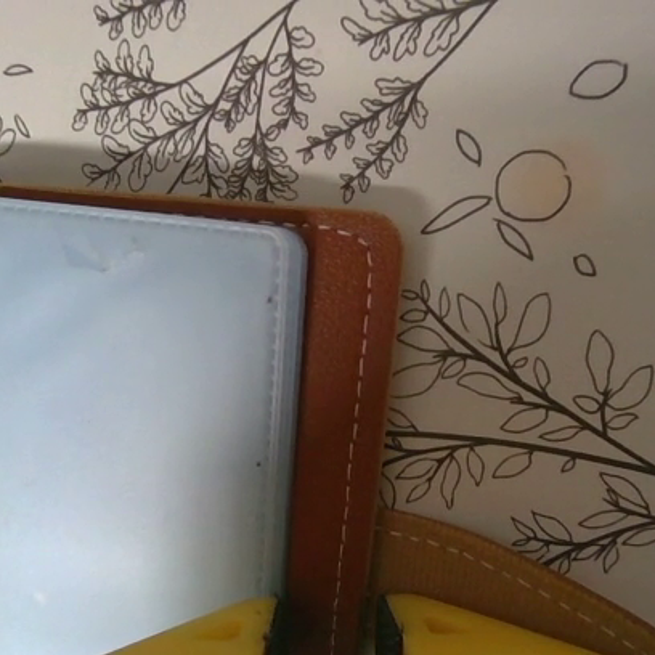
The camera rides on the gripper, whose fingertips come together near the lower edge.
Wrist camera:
What side-to-side motion aligns the claw with the curved brown leather strap at (530, 596) (inches)? Count left as positive.
-1.1
Work out how far the curved brown leather strap at (530, 596) is from the camera's viewpoint. Answer in inches.
3.4
